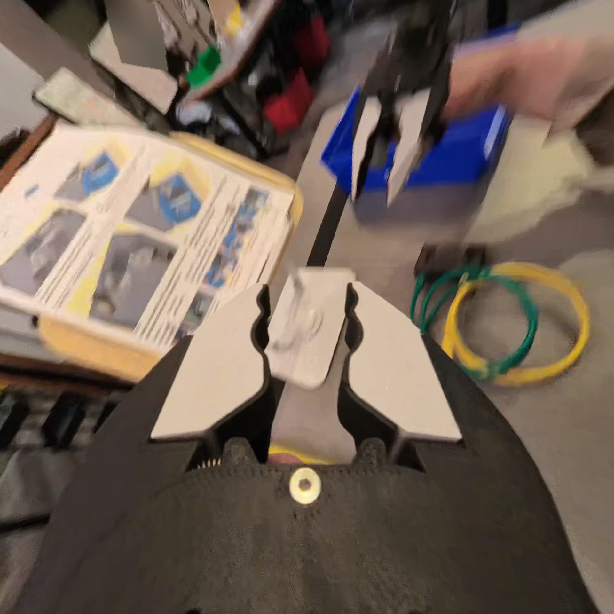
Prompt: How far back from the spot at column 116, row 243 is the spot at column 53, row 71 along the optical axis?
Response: 3.684 m.

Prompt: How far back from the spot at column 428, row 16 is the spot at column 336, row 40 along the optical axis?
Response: 2.617 m.

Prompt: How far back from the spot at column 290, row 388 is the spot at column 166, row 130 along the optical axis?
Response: 3.775 m.

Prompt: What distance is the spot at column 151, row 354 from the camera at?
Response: 0.310 m.

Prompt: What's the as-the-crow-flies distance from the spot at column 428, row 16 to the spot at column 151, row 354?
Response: 0.445 m.

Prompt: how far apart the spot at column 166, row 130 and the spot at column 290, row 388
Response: 5.363 m.

